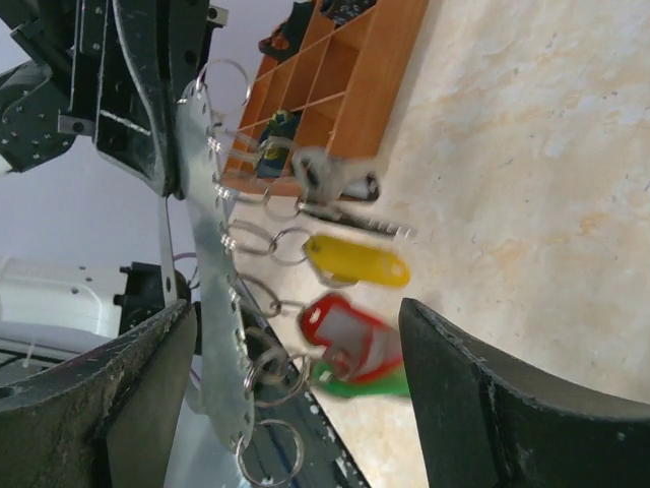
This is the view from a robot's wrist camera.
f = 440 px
Query: Range to the spot at (601, 301)? Round it. Answer in a sentence.
Result: That's 8 inches.
Query: Estimate depth: the spot at (614, 149). Round it. Answer in a sentence.
Result: I'd estimate 9 inches.
Query: The spot at (574, 446) and the spot at (0, 292): which of them is farther from the lens? Answer in a sentence.
Result: That's the spot at (0, 292).
Query: Looking at this photo, what's the depth of the spot at (247, 385)? Round it. Answer in a sentence.
Result: The camera is 6 inches from the spot at (247, 385).
Query: distance from camera to the spot at (559, 57)? Round it. Tell me briefly.
Result: Roughly 11 inches from the viewpoint.
Query: How far does the camera sit from the spot at (578, 94)? Round it. Tell me briefly.
Result: Maybe 10 inches.
Query: Give an estimate of the distance between the spot at (578, 94) and the spot at (0, 292). Round it. Tell me briefly.
Result: Close to 19 inches.
Query: Give me the direct distance from the spot at (614, 149) to the spot at (601, 301). Round it. Answer in a sentence.
Result: That's roughly 3 inches.
